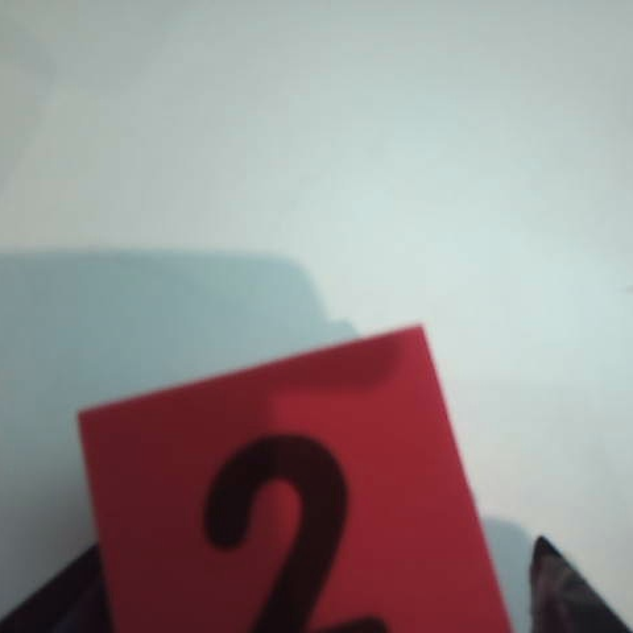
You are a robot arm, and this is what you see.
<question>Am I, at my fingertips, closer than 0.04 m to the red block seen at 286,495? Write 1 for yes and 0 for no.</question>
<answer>1</answer>
